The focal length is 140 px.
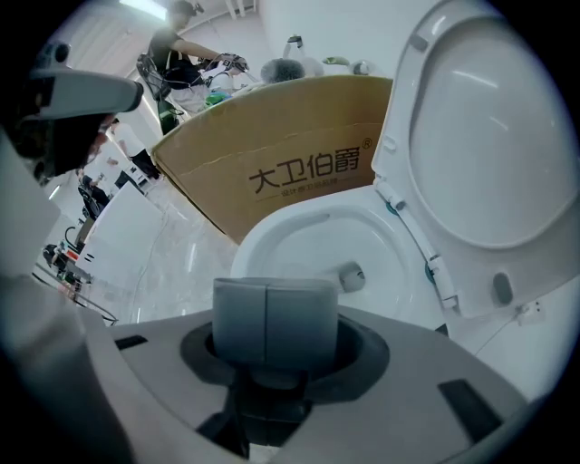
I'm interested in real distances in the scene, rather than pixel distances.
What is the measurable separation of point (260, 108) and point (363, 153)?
1.025 ft

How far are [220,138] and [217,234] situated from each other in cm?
75.9

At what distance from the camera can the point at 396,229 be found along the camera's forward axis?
0.25 m

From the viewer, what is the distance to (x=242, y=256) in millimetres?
301

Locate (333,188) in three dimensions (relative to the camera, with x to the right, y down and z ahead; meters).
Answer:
(0.156, -0.156, 0.444)

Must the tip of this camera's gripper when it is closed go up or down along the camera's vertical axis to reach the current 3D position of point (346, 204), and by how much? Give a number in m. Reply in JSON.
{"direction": "up", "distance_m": 0.126}

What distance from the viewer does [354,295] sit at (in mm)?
361

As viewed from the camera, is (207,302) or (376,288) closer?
(376,288)

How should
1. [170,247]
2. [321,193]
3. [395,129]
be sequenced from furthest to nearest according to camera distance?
[170,247]
[321,193]
[395,129]

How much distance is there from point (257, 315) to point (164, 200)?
219.9 cm

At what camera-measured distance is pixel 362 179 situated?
0.42 meters

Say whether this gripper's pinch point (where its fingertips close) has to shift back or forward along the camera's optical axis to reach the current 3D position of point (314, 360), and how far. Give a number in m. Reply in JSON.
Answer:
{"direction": "back", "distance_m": 0.050}

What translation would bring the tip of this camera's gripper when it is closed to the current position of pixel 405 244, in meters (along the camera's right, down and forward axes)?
(0.250, -0.031, 0.125)

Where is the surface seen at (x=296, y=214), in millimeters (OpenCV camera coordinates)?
(23, -48, 336)

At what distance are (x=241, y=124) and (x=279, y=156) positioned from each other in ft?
0.41

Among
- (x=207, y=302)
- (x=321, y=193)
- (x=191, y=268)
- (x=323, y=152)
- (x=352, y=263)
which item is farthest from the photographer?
(x=191, y=268)

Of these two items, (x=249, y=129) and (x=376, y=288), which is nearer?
(x=249, y=129)

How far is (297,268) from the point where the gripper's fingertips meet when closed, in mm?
289

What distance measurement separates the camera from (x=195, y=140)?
0.838 feet

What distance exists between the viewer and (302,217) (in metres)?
0.34

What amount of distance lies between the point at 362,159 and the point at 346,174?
6.9cm

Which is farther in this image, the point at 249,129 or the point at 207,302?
the point at 207,302

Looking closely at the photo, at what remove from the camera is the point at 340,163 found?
37.3 cm

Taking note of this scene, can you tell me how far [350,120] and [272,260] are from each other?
0.42 meters

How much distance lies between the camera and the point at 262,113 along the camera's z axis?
0.798ft

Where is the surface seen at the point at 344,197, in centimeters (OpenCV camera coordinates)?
(14.7, -9.4, 33.1)

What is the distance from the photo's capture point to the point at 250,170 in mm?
360
